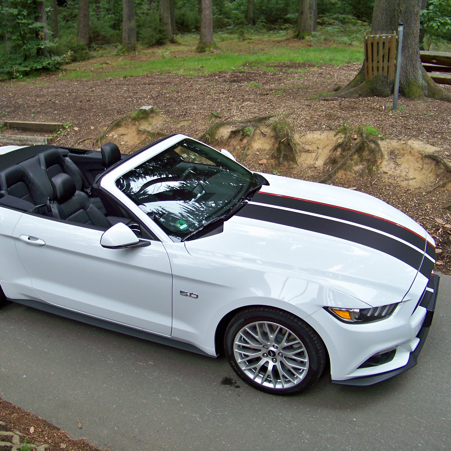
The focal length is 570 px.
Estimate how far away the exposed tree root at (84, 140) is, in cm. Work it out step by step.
Edge pixels: (74, 145), (95, 137)
True size ≈ 33.5 cm
Size in pixels = √((95 − 74)² + (145 − 137)²) = 22 px
Depth = focal length × true size ÷ size in pixels = 570 × 33.5 ÷ 22 = 868.0 cm
